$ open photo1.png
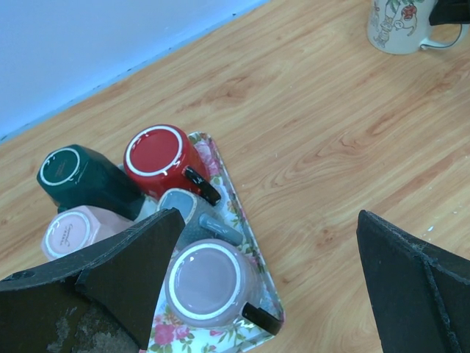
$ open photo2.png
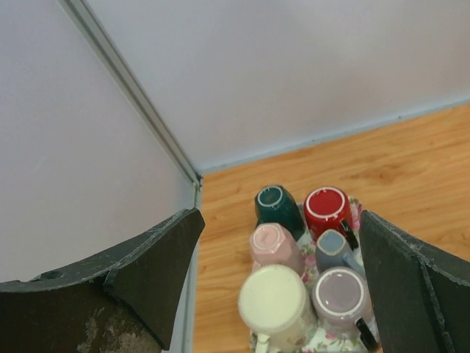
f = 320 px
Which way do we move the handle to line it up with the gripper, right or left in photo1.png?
right
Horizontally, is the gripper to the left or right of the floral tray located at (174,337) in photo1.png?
right
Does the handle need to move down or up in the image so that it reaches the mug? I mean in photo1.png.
down
